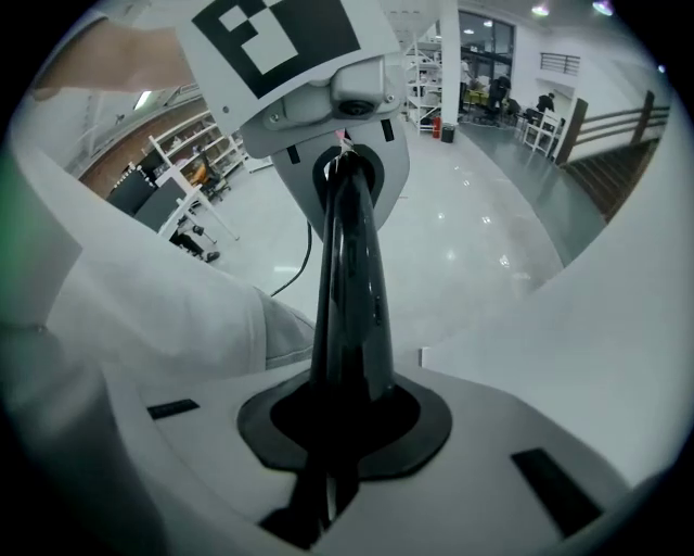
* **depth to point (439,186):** 1604 mm
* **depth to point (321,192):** 117 mm
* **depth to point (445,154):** 2017 mm
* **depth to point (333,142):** 92 mm
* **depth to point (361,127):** 87 mm
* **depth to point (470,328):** 872 mm
